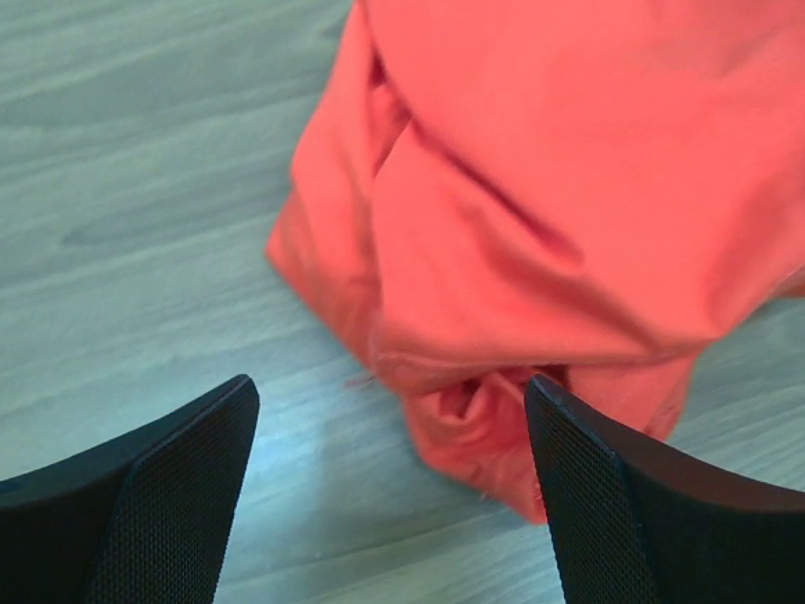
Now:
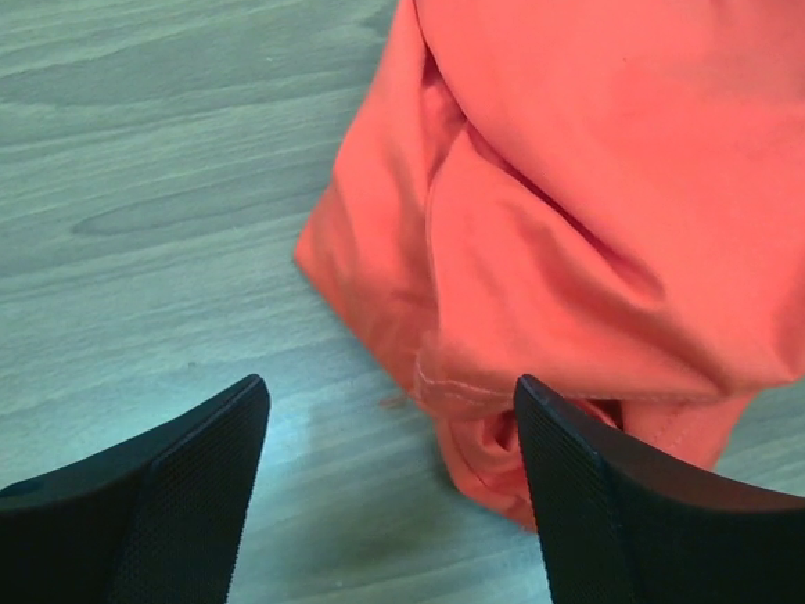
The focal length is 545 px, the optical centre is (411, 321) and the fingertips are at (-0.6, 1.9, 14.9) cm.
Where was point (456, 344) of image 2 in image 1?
[399, 319]
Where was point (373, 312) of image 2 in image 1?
[334, 298]
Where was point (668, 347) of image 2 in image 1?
[597, 312]
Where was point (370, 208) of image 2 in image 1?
[326, 203]
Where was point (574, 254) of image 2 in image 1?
[503, 231]
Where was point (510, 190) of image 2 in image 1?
[447, 177]
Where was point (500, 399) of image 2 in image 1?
[449, 370]
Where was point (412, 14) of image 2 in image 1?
[361, 22]
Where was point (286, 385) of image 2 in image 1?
[263, 373]
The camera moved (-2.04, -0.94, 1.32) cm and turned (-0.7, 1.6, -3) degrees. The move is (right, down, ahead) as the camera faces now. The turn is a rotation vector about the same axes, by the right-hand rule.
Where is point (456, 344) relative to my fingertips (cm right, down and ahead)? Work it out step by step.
Match in image 1: (399, 319)
Lens distortion: small
Without the rotation = (399, 319) rotated by (0.7, -1.6, 3) degrees = (384, 311)
Disparity in x = 384 - 456 = -72 px
Pixels from centre = 384 - 411 = -27 px
Depth = (focal length × move right - pixels from centre × move ahead) / disparity = (545 × (-2.04) - (-27) × 1.32) / (-72) = (-1111.8 - (-35.64)) / (-72) = -1076.16 / (-72) = 14.9 cm
Right of the camera = (x - centre x) × depth / focal length = (456 - 411) × 14.9 / 545 = 1.2 cm
Down from the camera = (y - centre y) × depth / focal length = (344 - 321) × 14.9 / 545 = 0.6 cm
From the fingertips = (right, down, depth) - fingertips = (1.2, 0.6, 14.9) - (-0.6, 1.9, 14.9) = (1.8, -1.3, 0.0) cm
Between the fingers? maybe
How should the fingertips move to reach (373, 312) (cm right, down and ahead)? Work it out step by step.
Match in image 1: (334, 298)
Lens distortion: small
Without the rotation = (334, 298) rotated by (0.7, -1.6, 3) degrees = (320, 287)
Disparity in x = 320 - 373 = -53 px
Pixels from centre = 320 - 411 = -91 px
Depth = (focal length × move right - pixels from centre × move ahead) / disparity = (545 × (-2.04) - (-91) × 1.32) / (-53) = (-1111.8 - (-120.12)) / (-53) = -991.68 / (-53) = 18.7 cm
Right of the camera = (x - centre x) × depth / focal length = (373 - 411) × 18.7 / 545 = -1.3 cm
Down from the camera = (y - centre y) × depth / focal length = (312 - 321) × 18.7 / 545 = -0.3 cm
From the fingertips = (right, down, depth) - fingertips = (-1.3, -0.3, 18.7) - (-0.6, 1.9, 14.9) = (-0.7, -2.2, 3.8) cm
Between the fingers? no
